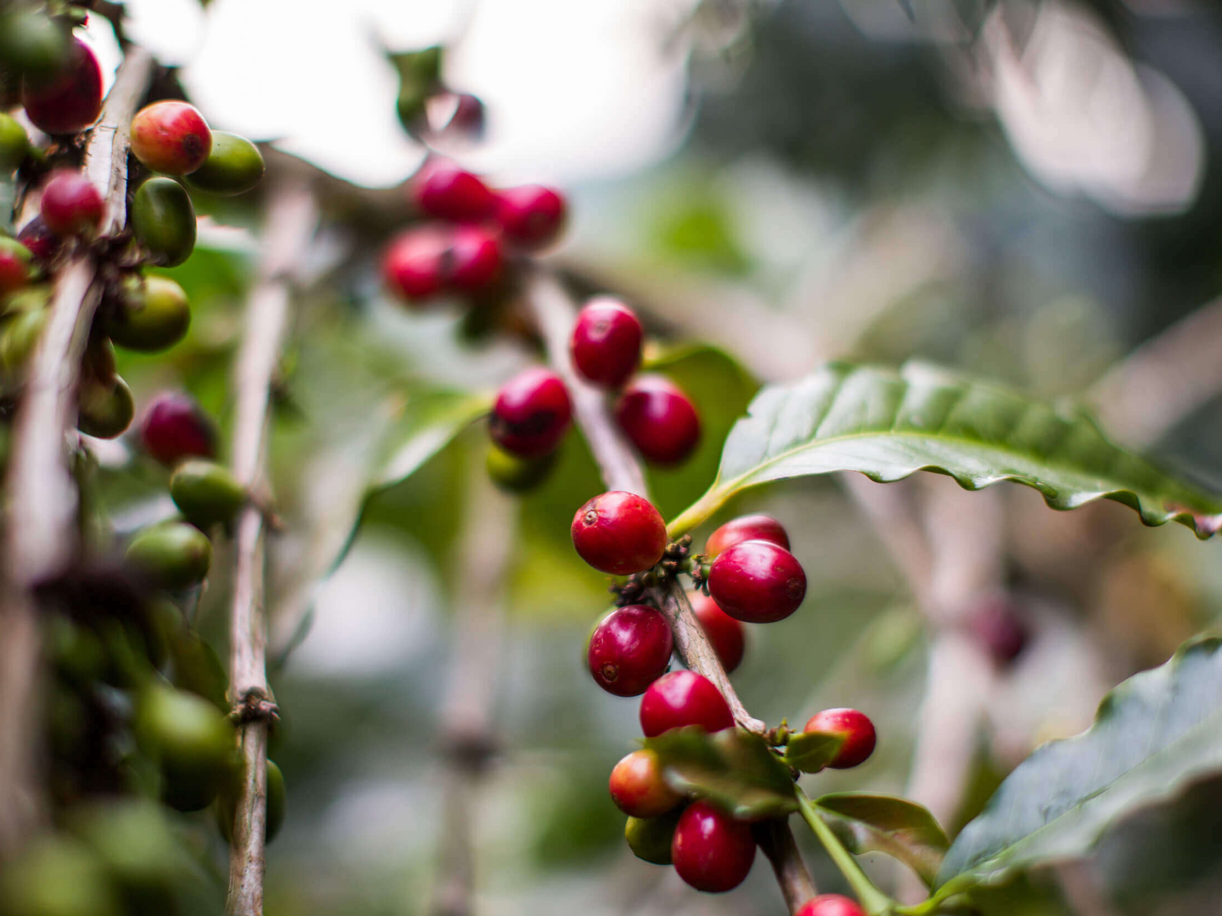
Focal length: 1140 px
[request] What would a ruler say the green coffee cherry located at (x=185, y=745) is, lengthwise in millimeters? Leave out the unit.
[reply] 15
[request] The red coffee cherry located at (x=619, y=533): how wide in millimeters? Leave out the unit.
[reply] 12
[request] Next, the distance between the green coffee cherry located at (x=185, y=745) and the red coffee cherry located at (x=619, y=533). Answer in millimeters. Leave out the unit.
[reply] 70
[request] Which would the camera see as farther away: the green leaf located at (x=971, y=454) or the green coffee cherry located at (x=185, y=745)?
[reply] green leaf
